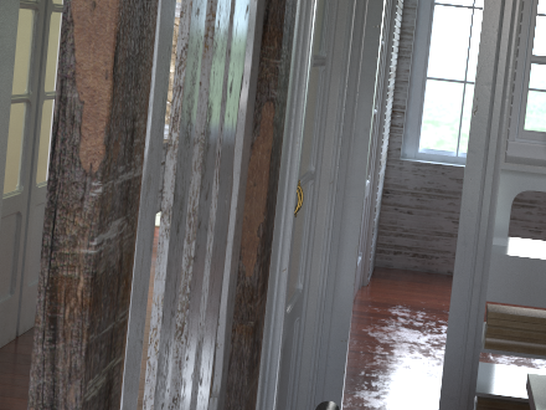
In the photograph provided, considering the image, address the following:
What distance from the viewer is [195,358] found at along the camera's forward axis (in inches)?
91.7

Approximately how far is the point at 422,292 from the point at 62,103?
6.15 m

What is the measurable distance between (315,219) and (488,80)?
836mm

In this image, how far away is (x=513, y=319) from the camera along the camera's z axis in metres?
4.22

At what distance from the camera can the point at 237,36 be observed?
7.49ft

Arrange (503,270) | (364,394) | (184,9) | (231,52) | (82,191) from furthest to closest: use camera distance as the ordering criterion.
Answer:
(364,394) → (503,270) → (231,52) → (184,9) → (82,191)

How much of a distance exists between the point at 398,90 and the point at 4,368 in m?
3.78

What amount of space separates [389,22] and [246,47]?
4703 millimetres

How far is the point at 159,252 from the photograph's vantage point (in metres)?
1.92

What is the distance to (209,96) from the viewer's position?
2.08 m

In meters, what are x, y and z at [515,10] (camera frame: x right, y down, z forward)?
(0.91, -0.73, 4.03)

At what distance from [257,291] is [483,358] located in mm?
3457

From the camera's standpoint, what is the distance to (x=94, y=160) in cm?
136

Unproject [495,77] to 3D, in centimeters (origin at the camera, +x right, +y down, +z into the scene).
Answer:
(84, -48, 407)

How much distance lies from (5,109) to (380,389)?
6.93 ft

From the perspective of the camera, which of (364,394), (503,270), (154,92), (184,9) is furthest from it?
(364,394)

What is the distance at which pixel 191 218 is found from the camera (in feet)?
6.93

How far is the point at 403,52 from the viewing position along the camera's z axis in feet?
25.7

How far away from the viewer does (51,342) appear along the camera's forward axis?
140cm

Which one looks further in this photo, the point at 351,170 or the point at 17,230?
the point at 17,230

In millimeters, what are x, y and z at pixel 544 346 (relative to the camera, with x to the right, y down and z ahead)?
(1039, 542, 4187)

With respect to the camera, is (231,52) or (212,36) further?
(231,52)
